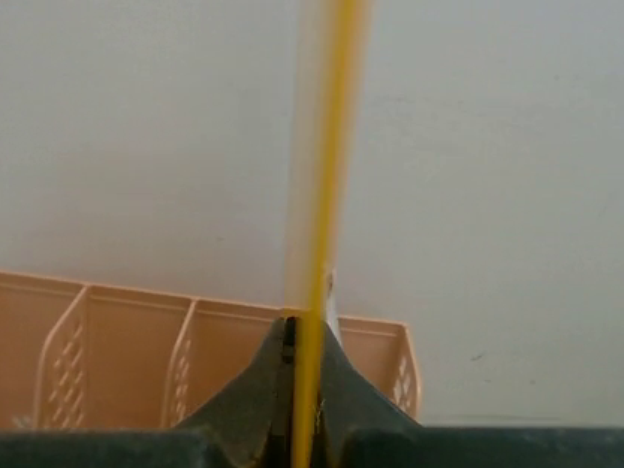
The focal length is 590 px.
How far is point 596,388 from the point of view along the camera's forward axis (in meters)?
0.567

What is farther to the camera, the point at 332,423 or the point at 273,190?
the point at 273,190

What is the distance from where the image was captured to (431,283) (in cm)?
50.7

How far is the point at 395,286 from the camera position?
1.658ft

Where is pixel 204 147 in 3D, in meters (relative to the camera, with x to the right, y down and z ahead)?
(-0.082, -0.065, 0.444)

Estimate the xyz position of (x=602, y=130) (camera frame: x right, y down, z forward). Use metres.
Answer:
(0.229, -0.081, 0.465)

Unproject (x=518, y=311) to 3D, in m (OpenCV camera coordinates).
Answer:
(0.184, 0.069, 0.525)

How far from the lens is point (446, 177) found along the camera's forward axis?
18.51 inches

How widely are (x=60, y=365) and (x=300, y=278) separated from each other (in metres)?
0.197

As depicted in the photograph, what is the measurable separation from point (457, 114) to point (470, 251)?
119 millimetres

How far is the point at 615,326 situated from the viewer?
54.0 centimetres

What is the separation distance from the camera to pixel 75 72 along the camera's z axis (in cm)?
41.5

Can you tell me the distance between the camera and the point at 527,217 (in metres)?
0.490

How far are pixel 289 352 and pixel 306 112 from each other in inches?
13.54

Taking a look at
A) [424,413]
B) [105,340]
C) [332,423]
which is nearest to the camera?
[332,423]

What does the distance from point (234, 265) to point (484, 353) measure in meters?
0.244

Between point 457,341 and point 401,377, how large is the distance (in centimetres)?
11.6

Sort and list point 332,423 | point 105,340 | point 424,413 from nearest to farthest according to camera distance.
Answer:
point 332,423 < point 105,340 < point 424,413

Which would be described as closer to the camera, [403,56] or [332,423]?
[332,423]

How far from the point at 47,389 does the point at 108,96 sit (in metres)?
0.208

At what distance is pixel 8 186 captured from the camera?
1.455 feet

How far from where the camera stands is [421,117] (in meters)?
0.449

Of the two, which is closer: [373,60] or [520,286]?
[373,60]
